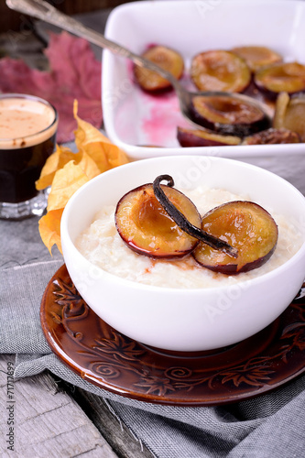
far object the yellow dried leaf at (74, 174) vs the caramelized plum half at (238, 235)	the yellow dried leaf
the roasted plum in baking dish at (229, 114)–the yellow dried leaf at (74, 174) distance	6 inches
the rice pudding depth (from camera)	16 inches
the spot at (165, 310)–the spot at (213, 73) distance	13 inches
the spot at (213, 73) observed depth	26 inches
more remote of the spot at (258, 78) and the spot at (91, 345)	the spot at (258, 78)
